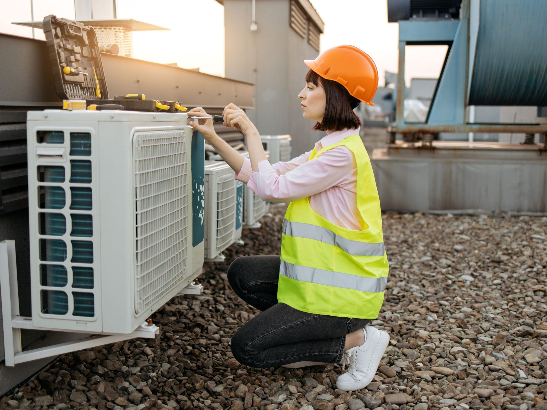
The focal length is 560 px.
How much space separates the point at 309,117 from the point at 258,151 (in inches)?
11.2

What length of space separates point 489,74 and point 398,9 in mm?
1398

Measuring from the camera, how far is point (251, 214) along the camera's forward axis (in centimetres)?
415

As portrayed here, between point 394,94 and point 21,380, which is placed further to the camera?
point 394,94

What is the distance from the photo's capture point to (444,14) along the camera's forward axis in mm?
6894

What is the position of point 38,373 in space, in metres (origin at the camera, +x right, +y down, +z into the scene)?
(-1.01, 0.72, 2.42)

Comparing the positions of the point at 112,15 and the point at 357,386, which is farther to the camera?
the point at 112,15

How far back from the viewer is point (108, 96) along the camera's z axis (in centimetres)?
271

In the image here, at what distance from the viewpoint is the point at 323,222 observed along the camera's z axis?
89.1 inches

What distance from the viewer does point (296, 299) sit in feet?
7.53

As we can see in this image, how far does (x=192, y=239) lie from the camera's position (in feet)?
8.26

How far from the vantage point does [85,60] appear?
8.12 ft

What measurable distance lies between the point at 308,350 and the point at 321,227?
1.74ft

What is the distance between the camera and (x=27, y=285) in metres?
2.31

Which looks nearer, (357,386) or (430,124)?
(357,386)

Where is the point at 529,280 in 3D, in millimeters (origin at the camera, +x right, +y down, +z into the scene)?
(1825, 535, 4054)

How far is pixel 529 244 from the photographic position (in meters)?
5.03

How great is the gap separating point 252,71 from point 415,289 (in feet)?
16.7

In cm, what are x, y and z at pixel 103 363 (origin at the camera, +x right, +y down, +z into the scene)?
(-77, 72, 254)

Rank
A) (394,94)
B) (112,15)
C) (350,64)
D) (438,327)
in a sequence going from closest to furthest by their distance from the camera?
(350,64), (438,327), (112,15), (394,94)

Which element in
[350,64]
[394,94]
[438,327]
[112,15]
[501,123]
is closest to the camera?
[350,64]

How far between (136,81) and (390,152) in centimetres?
459

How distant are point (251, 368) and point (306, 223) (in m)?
0.79
